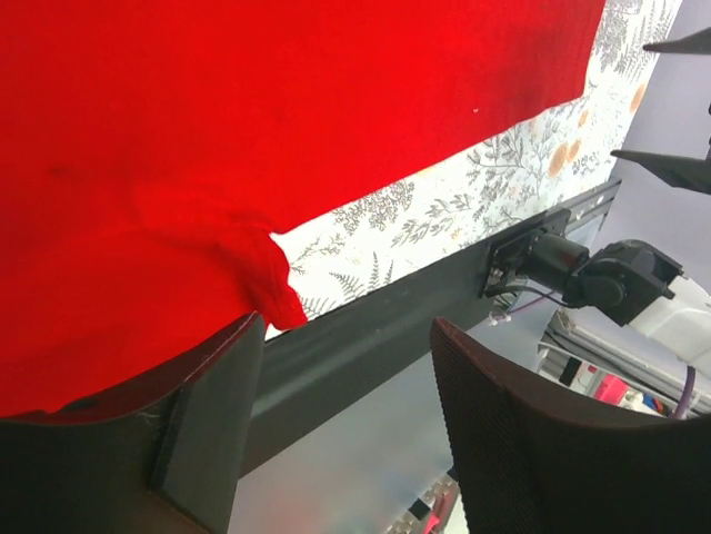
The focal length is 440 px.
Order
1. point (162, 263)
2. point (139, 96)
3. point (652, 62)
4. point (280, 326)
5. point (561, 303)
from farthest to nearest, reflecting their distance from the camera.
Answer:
1. point (652, 62)
2. point (561, 303)
3. point (280, 326)
4. point (162, 263)
5. point (139, 96)

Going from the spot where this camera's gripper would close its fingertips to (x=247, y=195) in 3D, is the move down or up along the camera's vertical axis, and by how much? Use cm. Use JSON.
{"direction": "up", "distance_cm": 5.6}

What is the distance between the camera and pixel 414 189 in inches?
12.72

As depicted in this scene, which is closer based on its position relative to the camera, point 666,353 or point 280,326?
point 280,326

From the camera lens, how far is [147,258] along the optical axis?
19.7 centimetres

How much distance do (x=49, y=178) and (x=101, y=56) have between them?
0.155 feet

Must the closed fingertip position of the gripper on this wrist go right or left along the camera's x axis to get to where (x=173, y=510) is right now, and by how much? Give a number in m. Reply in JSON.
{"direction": "left", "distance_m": 0.029}

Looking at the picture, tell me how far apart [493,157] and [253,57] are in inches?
10.24

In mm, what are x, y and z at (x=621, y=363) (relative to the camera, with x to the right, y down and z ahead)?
(474, 159, 743)

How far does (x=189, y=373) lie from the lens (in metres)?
0.091

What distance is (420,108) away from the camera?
11.16 inches

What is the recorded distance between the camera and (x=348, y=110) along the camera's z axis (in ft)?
0.794

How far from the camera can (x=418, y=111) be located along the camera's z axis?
11.14 inches

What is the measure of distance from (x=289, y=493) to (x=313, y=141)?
324 mm

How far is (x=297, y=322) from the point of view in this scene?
249 mm

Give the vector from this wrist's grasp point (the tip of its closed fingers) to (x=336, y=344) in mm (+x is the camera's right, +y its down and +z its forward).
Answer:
(-7, 39, 193)

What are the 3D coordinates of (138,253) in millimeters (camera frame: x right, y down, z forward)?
(-93, -8, 193)

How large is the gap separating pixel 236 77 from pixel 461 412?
16.4 cm

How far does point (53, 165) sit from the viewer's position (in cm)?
15.5

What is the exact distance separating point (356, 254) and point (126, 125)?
176mm

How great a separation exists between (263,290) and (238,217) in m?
0.041

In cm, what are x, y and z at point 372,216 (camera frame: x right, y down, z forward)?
(1.8, -3.8, 30.2)

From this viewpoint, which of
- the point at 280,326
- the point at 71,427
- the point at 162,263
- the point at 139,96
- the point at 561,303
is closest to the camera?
the point at 71,427

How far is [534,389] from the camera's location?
83 mm

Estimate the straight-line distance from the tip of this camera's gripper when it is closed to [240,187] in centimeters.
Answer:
10.2

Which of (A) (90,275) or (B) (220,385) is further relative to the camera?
(A) (90,275)

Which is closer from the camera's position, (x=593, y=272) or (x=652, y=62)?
(x=593, y=272)
